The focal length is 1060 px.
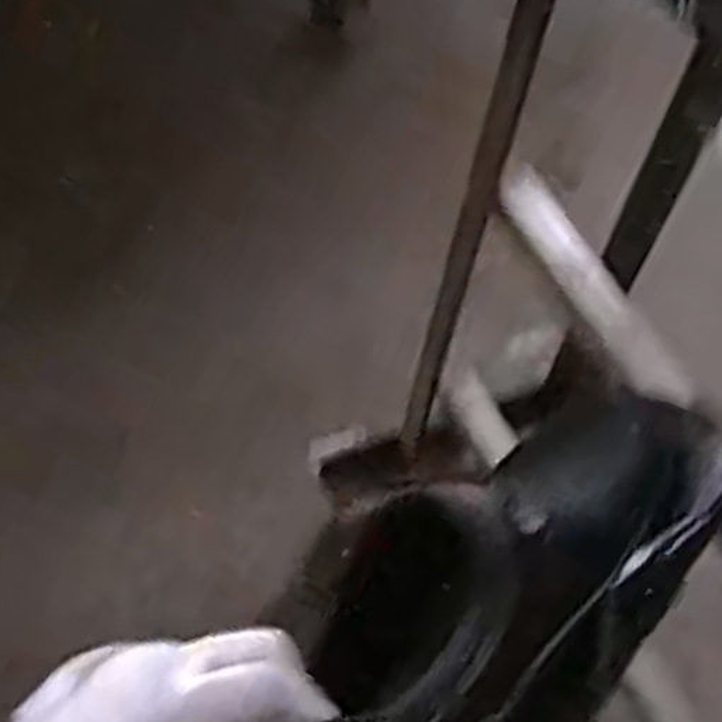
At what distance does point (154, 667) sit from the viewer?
321 mm

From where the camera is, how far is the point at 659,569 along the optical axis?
16.54 inches

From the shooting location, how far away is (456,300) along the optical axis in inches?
38.63

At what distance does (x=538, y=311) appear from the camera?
0.999 metres

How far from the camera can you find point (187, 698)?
30.8cm

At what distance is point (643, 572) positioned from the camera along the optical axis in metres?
0.415

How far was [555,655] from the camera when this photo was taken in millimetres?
376

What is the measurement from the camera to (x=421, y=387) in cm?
105.0

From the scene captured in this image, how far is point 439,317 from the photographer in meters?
0.992
